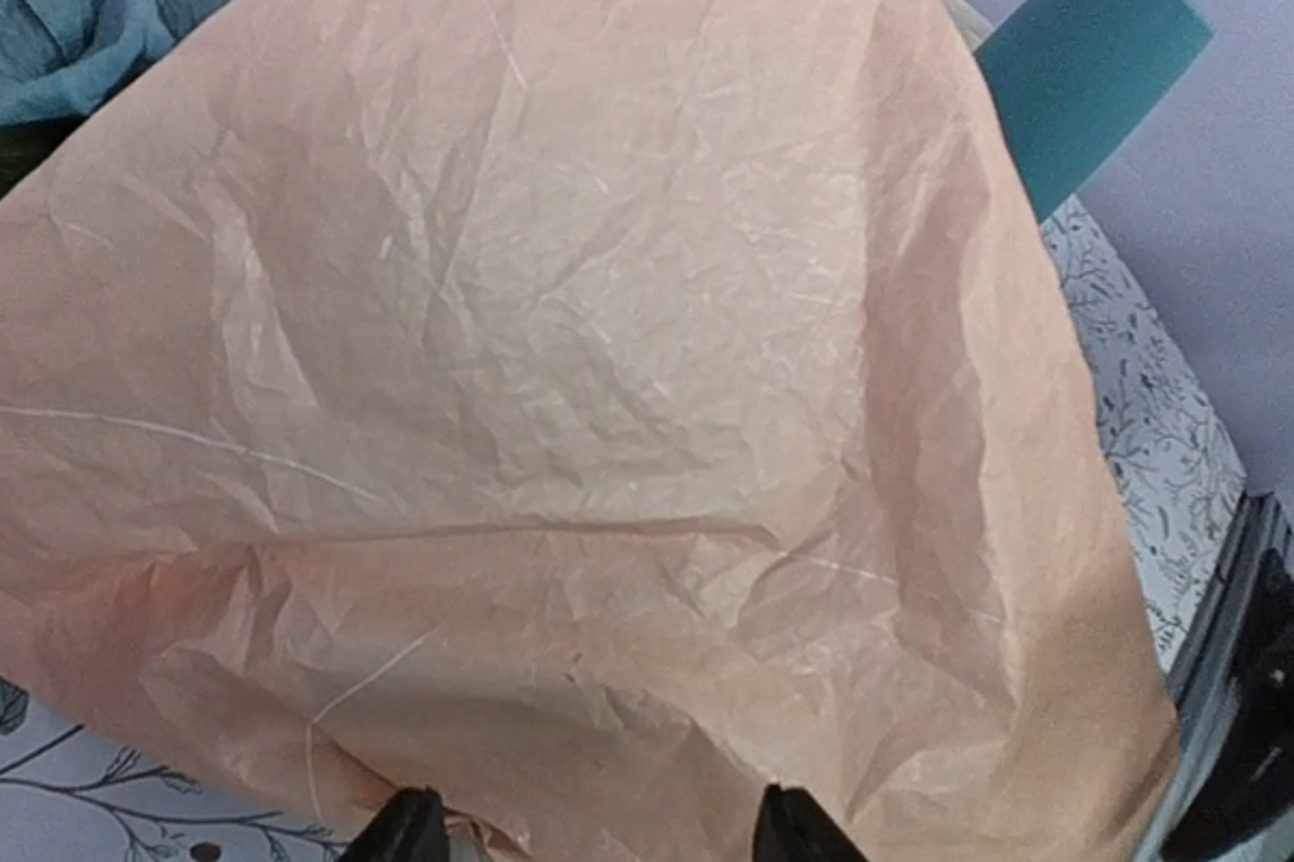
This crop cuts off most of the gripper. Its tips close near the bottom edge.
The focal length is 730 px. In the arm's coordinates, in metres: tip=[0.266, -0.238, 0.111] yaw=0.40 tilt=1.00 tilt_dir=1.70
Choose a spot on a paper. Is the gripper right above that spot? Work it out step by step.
Paper: at (523, 385)
Going straight down, the gripper lands at: (500, 816)
Error right in the image ≈ -0.014 m (measured parallel to the ground, though from here the point appears right of the landing spot)
Error up in the image ≈ 0.067 m
Image right, in the arm's axes = (cos(yaw), sin(yaw)) = (cos(0.40), sin(0.40)) = (0.921, 0.389)
Image up, in the arm's axes = (-sin(yaw), cos(yaw)) = (-0.389, 0.921)
Move = error right × image right + error up × image up = -0.014 × (0.921, 0.389) + 0.067 × (-0.389, 0.921) = (-0.039, 0.056) m
Target = tip + move = (0.266, -0.238) + (-0.039, 0.056) = (0.227, -0.182) m
Length of the move = √((-0.039)² + 0.056²) = 0.068 m
Lined up (within 0.02 m)? 0.068 ≥ 0.02, so no
